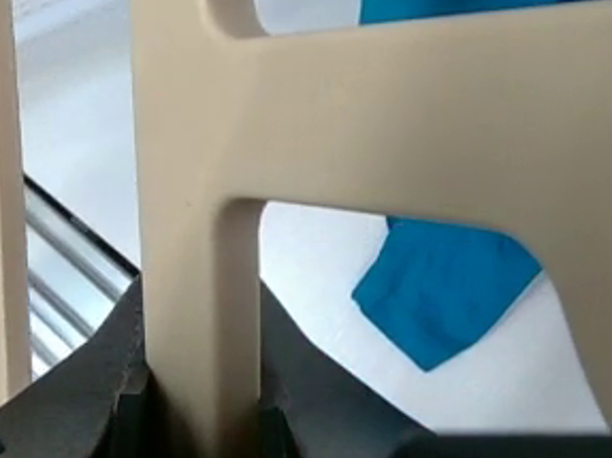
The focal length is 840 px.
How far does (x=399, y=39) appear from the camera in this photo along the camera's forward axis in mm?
75

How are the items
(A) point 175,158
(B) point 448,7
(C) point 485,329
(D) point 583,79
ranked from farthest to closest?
(C) point 485,329, (B) point 448,7, (A) point 175,158, (D) point 583,79

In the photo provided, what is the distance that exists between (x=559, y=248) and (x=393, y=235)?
1.441 ft

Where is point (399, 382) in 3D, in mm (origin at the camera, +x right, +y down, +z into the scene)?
(53, 89, 502)

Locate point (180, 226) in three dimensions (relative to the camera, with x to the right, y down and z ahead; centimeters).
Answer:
(-1.4, 0.0, 9.1)

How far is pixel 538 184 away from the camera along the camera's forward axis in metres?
0.070

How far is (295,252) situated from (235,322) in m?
0.437

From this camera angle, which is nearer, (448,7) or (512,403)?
(448,7)

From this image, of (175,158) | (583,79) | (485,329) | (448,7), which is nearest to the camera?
(583,79)

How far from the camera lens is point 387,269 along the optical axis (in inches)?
19.99

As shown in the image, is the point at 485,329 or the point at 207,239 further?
the point at 485,329

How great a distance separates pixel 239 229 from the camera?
0.092 meters

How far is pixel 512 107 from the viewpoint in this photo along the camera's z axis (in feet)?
0.229

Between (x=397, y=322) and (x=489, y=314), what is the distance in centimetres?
5.2

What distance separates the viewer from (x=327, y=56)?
79 millimetres

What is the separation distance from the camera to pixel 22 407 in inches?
3.33

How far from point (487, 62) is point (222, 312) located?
0.133ft

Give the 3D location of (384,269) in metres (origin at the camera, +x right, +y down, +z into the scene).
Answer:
(0.046, 0.024, 0.508)

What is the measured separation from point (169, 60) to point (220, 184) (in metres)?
0.014

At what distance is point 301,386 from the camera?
9.3 cm

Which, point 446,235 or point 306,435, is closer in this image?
point 306,435

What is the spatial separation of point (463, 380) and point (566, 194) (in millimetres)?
442

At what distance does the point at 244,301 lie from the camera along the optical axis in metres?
0.095
